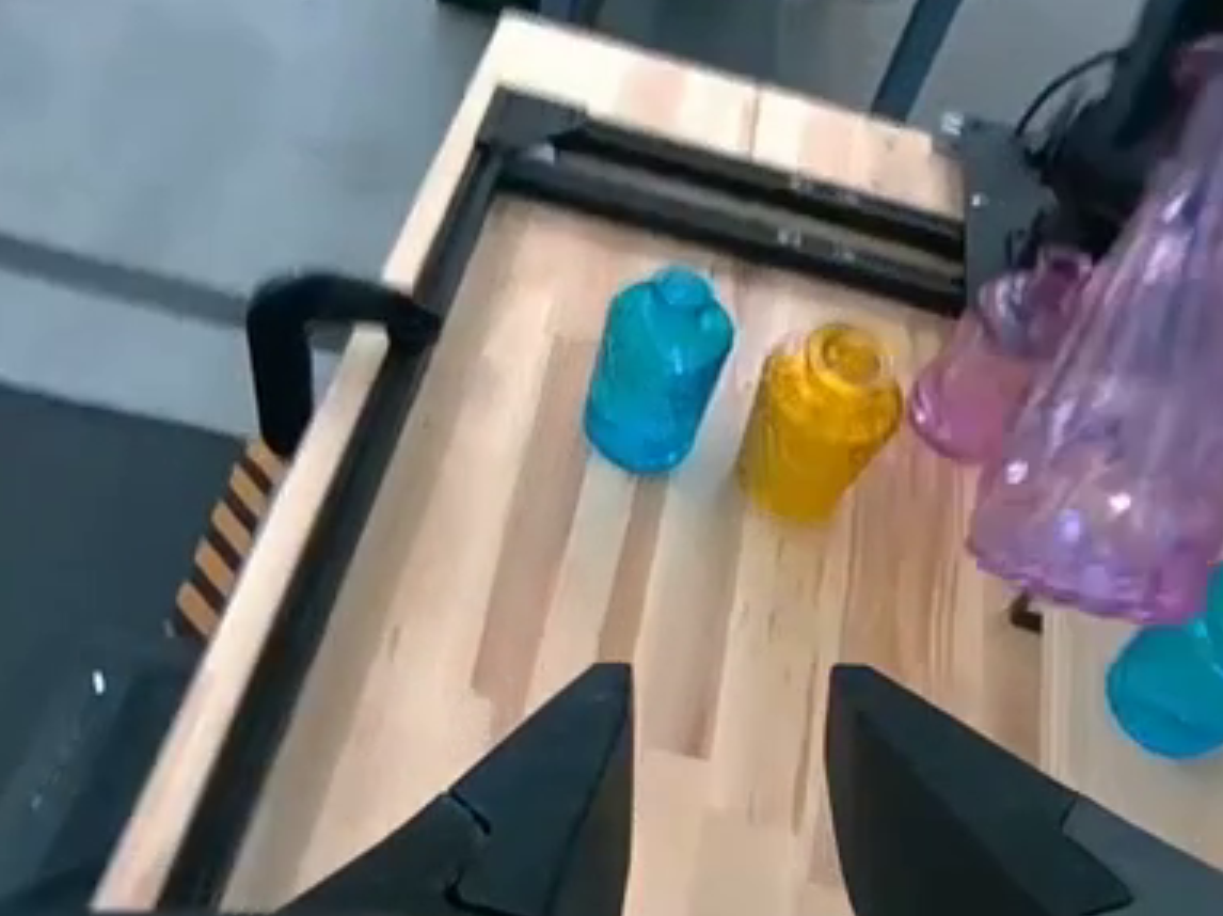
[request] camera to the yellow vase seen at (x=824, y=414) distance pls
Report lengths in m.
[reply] 0.49 meters
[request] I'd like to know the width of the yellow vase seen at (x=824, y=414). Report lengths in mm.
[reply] 65 millimeters
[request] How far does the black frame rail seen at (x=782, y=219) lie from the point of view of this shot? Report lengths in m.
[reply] 0.69 meters
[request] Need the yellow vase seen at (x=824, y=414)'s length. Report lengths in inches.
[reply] 4 inches
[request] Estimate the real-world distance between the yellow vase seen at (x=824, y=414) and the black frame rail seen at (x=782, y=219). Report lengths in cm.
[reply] 24 centimeters
